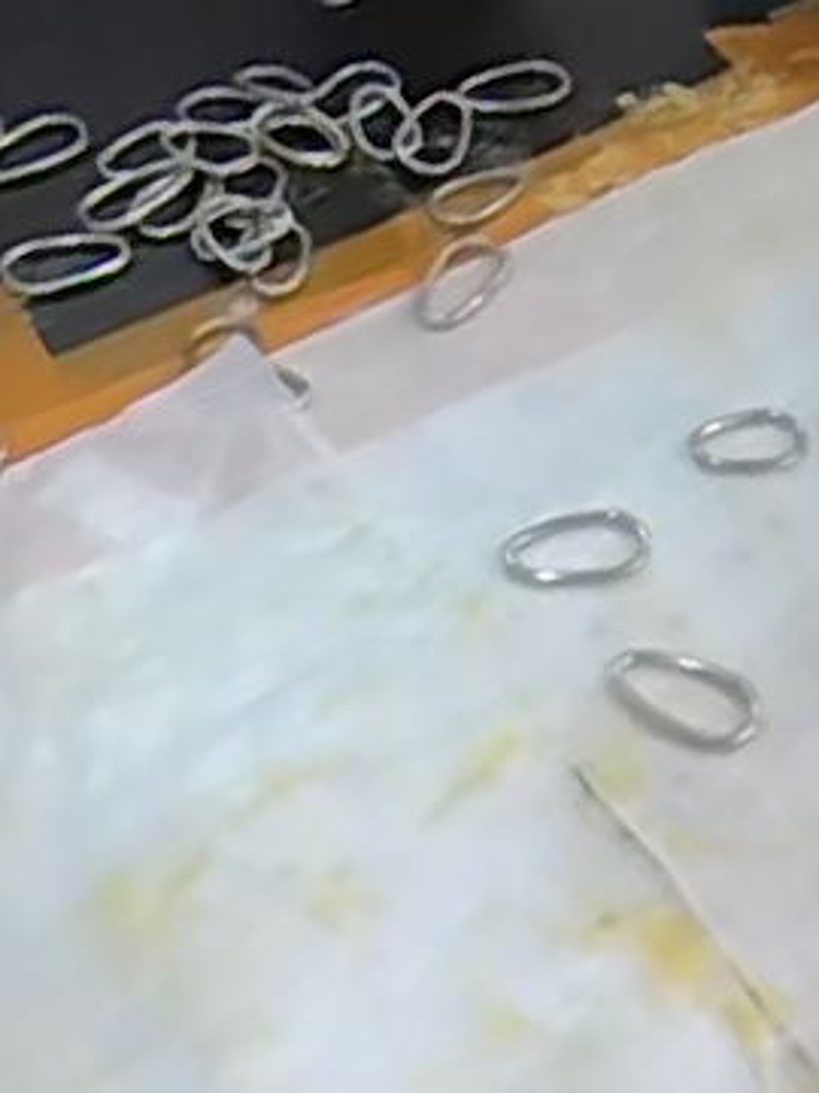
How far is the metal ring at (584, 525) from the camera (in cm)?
40.3
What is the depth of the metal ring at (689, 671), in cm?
38.1
